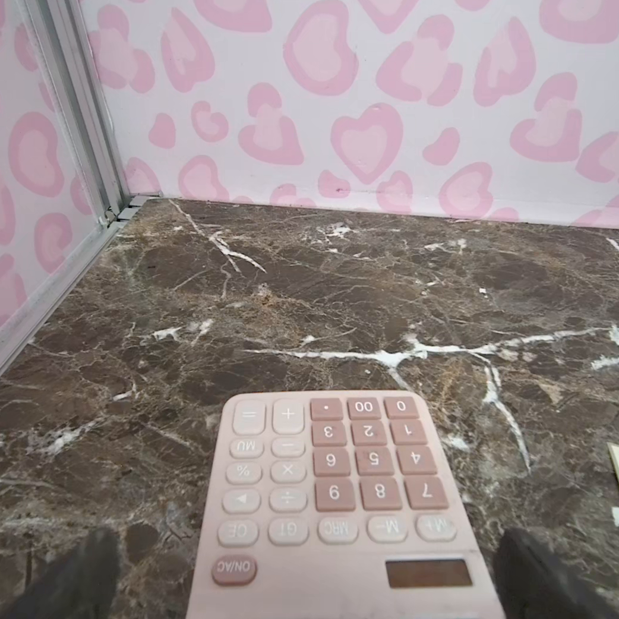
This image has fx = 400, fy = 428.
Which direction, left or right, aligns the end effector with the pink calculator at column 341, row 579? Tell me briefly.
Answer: Going by the photo, right.
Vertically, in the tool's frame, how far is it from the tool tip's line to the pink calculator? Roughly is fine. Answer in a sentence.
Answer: Offset is 67 millimetres down.
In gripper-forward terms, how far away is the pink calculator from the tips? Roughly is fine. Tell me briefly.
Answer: 36 millimetres more.
